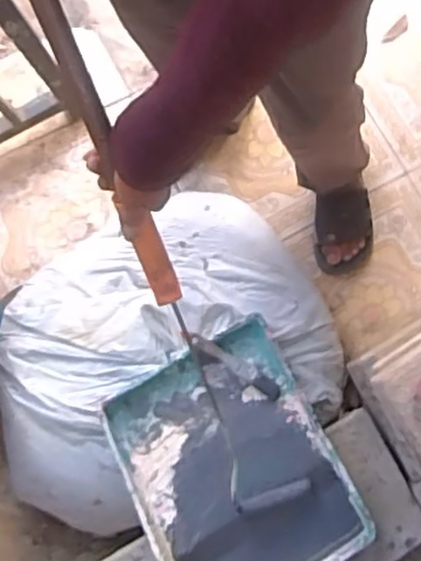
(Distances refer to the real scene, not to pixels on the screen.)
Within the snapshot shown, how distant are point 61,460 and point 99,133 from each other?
0.673 metres

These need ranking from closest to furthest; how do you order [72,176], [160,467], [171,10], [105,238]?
[171,10] < [160,467] < [105,238] < [72,176]

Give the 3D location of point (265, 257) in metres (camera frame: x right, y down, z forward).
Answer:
(0.097, -0.044, 1.142)

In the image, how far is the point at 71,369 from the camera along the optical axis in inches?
43.87

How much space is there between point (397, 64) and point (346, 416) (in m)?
0.686

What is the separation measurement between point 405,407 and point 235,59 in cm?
52.0

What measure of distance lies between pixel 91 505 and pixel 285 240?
0.527 metres

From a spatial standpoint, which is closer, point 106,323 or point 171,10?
point 171,10

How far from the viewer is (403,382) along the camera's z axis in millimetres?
788

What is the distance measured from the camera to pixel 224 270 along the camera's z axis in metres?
1.124

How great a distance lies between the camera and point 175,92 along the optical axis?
1.581 ft

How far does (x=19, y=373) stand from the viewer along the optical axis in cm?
113.5

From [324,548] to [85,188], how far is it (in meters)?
0.743

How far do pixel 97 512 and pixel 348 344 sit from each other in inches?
18.65

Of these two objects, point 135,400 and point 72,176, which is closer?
point 135,400

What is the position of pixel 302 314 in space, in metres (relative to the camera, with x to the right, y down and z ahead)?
(0.157, 0.051, 1.116)

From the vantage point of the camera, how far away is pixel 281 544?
1064 mm

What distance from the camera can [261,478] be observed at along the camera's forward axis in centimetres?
104.5

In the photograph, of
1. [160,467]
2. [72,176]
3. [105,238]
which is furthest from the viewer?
[72,176]

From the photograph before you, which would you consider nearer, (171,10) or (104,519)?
(171,10)

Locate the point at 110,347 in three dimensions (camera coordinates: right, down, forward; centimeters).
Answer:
(-15.3, 9.6, 111.6)

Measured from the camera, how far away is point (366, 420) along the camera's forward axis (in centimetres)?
109.9

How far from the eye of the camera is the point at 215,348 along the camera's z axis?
1088 millimetres
